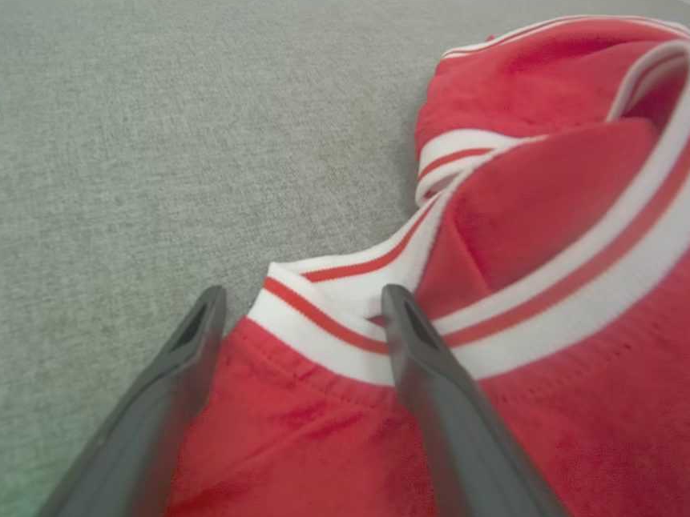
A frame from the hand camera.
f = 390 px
camera-to-pixel (53, 409) distance: 0.07 m
camera-to-pixel (477, 339) distance: 0.09 m
camera-to-pixel (26, 307) distance: 0.08 m
camera-to-pixel (339, 334) distance: 0.10 m
camera-to-pixel (11, 4) distance: 0.16 m
camera-to-pixel (38, 481) distance: 0.07 m
estimated depth of pixel (10, 478): 0.07 m
